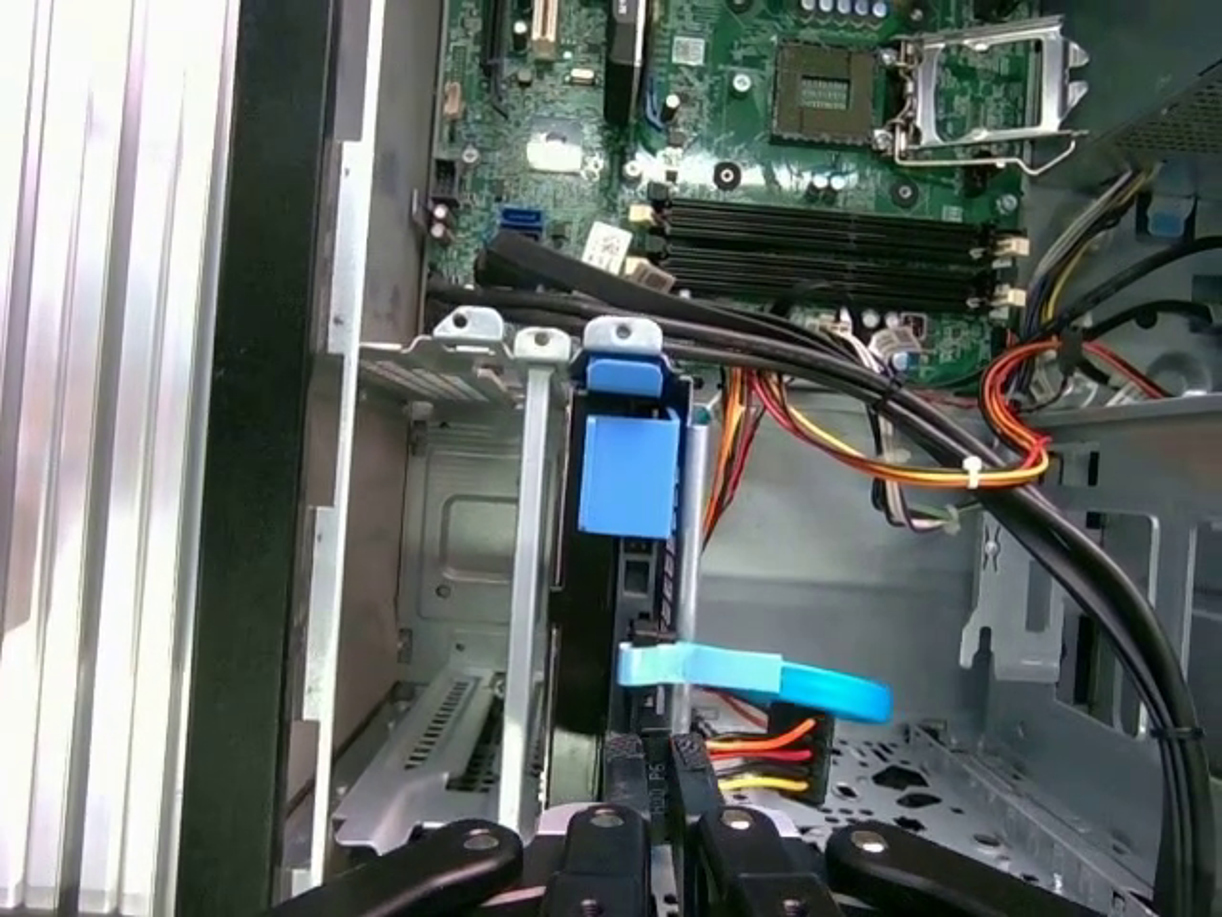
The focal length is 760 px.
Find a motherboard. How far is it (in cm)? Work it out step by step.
Location: (690, 144)
Opposite edges: (432, 184), (1021, 193)
Size in the image = sqrt((1021 - 432)**2 + (193 - 184)**2) = 589 px
Physical size ~ 24.3 cm
Depth = focal length * physical size / size in the image = 760 * 24.3 / 589 = 31.4 cm
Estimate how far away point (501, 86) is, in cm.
30.5
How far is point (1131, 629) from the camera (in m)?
0.204
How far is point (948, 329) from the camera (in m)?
0.313
